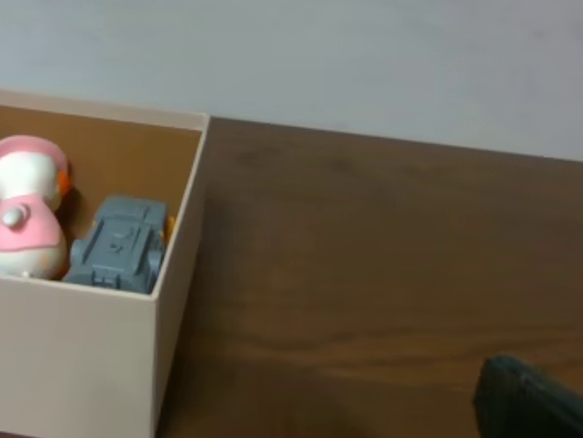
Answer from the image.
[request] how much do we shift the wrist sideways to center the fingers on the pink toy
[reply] left 0.129m
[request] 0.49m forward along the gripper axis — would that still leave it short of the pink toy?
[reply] no
